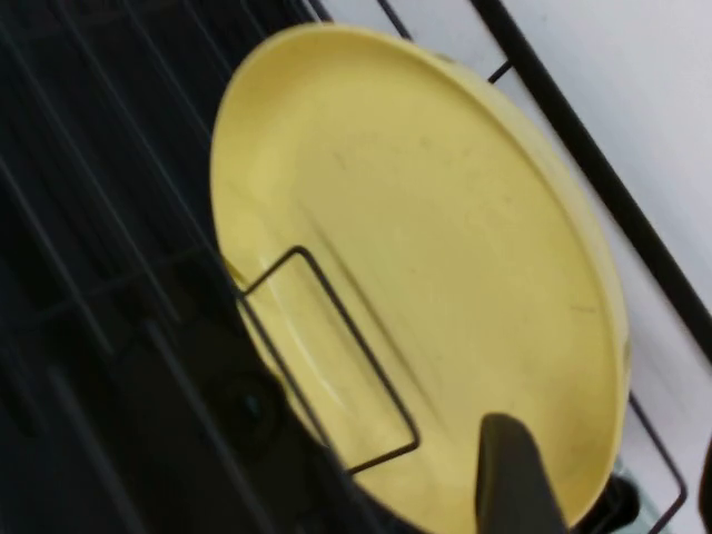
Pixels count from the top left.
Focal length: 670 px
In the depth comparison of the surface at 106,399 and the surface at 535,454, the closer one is the surface at 535,454.
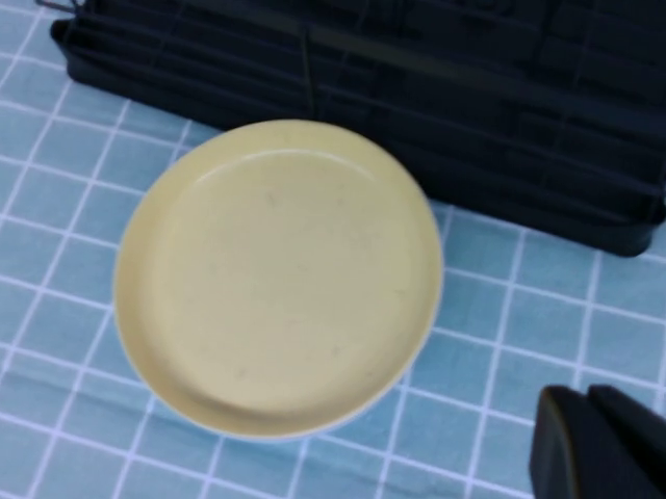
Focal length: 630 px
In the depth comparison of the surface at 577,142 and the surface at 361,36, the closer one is the surface at 361,36.
